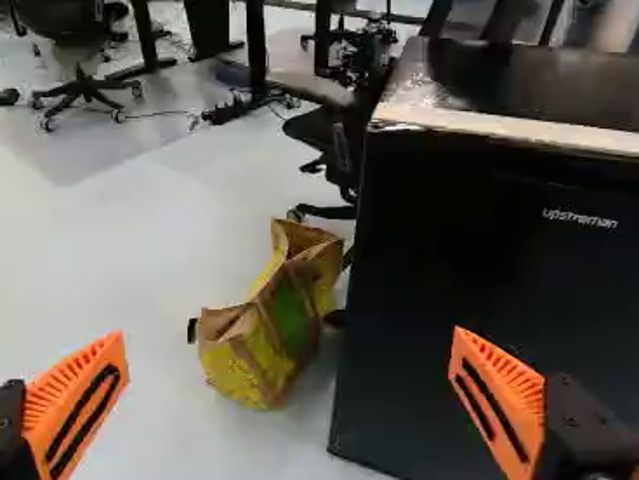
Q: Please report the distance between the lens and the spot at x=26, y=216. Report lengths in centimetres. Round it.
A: 161 cm
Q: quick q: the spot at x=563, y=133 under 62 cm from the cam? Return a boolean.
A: true
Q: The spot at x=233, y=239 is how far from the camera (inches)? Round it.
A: 61 in
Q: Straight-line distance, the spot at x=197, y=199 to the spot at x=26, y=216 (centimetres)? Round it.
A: 69 cm
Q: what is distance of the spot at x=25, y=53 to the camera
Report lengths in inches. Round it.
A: 133 in
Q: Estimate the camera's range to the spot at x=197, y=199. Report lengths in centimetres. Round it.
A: 175 cm
